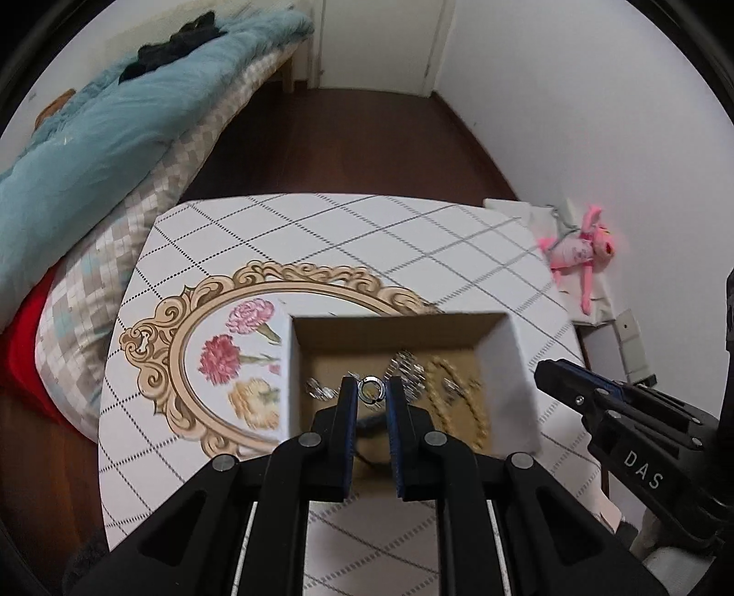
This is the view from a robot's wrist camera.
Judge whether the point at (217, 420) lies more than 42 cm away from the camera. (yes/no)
No

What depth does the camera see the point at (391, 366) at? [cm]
25.1 cm

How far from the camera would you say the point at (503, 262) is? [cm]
34.2 cm

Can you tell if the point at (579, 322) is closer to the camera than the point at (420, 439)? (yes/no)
No

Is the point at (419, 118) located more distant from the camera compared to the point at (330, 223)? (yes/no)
Yes

